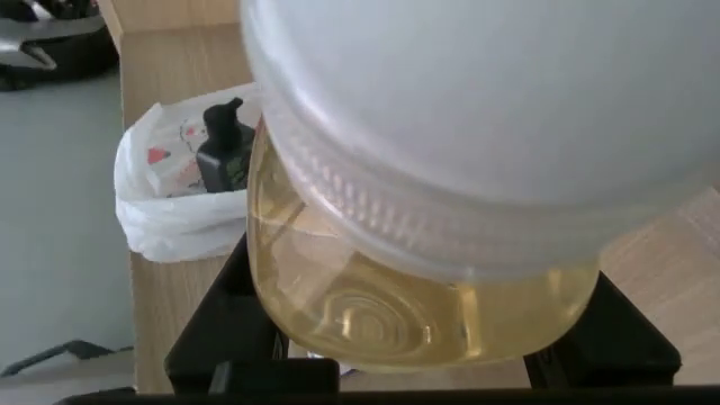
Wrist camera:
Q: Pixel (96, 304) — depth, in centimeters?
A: Depth: 106.7 cm.
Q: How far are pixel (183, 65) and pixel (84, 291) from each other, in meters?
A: Approximately 0.858 m.
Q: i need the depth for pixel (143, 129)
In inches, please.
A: It's 14.8 in away.
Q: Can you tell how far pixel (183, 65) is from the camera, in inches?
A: Looks like 24.6 in.
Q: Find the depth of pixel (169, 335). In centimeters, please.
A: The camera is 34.7 cm from pixel (169, 335).
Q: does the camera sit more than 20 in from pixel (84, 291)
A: yep
